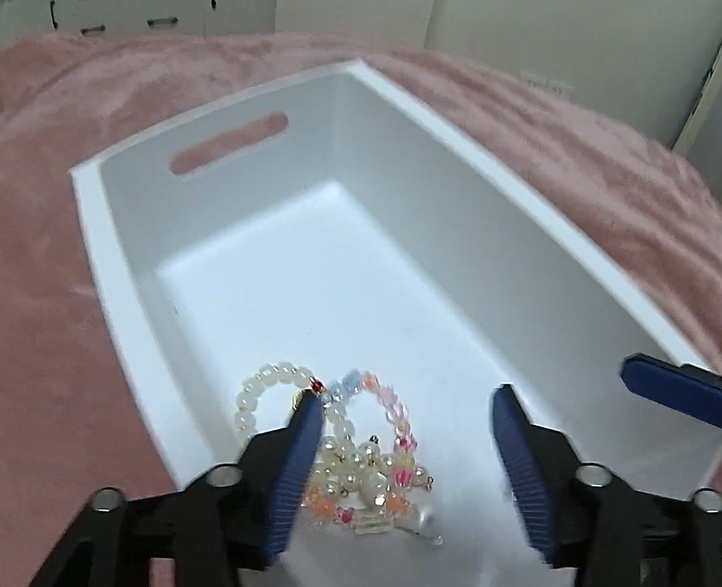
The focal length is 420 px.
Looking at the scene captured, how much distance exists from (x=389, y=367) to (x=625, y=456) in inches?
5.52

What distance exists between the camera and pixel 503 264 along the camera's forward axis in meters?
0.20

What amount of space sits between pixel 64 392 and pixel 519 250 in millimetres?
263

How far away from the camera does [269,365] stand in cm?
22.5

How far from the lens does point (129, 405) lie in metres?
0.20

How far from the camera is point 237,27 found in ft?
3.74

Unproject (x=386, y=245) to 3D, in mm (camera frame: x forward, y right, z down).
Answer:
(275, 17, -32)

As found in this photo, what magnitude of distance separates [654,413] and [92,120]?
0.51 metres

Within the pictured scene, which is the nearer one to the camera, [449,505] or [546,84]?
[449,505]

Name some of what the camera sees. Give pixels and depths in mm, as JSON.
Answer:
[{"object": "white box", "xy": [541, 227], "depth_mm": 161}]

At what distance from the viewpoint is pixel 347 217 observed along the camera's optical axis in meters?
0.29

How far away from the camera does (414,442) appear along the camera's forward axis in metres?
0.20

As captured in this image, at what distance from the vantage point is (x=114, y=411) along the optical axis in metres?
0.20

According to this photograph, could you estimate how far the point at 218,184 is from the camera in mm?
243

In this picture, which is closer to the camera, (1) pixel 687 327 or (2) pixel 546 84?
(1) pixel 687 327

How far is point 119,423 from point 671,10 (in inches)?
53.34

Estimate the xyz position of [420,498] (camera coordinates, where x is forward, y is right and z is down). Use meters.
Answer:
(0.188, 0.028, 0.103)

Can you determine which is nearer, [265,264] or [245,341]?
[245,341]
